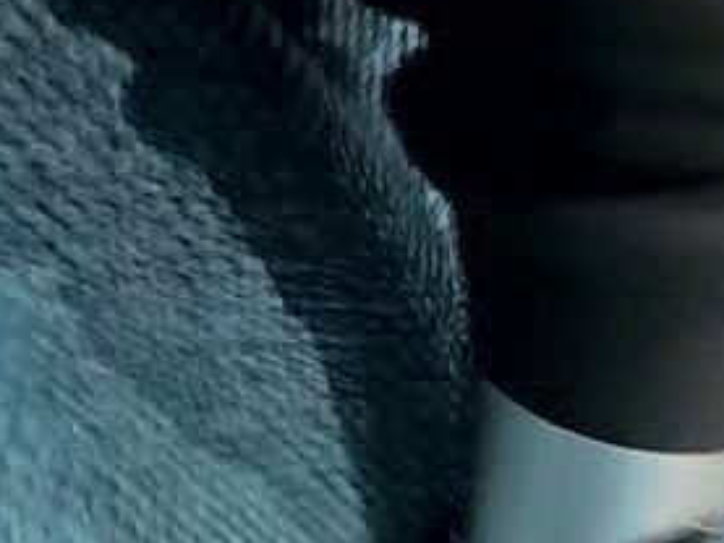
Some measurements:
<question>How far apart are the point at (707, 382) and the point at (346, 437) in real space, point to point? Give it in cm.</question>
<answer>Approximately 3.8 cm</answer>
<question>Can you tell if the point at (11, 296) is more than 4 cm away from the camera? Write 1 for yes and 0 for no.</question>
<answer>1</answer>
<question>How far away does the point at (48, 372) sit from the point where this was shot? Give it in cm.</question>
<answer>Approximately 7.6 cm</answer>
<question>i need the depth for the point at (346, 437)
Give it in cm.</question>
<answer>Approximately 9.2 cm</answer>
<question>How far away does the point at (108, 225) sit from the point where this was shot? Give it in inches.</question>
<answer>Approximately 3.1 in</answer>
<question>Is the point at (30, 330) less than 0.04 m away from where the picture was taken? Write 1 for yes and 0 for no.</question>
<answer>0</answer>
